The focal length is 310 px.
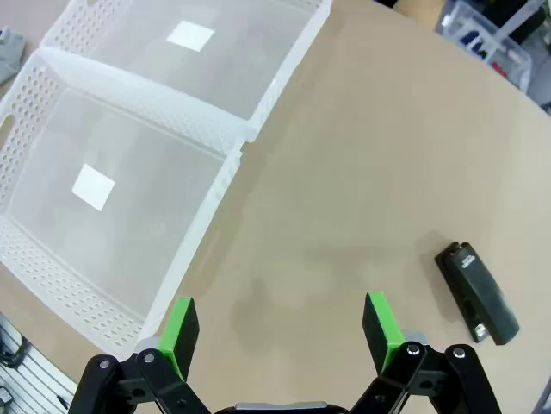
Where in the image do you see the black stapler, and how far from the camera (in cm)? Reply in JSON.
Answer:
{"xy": [475, 292], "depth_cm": 24.7}

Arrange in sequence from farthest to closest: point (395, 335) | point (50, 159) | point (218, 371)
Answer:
point (50, 159), point (218, 371), point (395, 335)

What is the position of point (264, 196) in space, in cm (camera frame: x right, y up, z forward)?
(-1.1, 1.7, 30.2)

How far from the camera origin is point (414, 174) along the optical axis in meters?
0.304

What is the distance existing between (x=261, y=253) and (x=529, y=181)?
34.5 cm

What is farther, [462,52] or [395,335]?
[462,52]

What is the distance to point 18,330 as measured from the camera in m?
0.285

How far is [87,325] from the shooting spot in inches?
8.74

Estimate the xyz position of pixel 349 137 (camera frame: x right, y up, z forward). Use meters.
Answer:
(0.075, 0.077, 0.309)

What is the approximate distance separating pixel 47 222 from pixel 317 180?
0.310 meters

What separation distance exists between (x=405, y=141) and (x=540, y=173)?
0.212m

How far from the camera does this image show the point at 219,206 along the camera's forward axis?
0.301m

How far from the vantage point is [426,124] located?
0.311 meters

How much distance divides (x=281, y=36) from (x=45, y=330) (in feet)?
1.472

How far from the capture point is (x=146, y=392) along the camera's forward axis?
8.8cm

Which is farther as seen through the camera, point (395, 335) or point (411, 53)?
point (411, 53)

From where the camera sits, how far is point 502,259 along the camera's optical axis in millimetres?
294

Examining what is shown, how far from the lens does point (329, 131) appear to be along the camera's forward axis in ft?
1.016
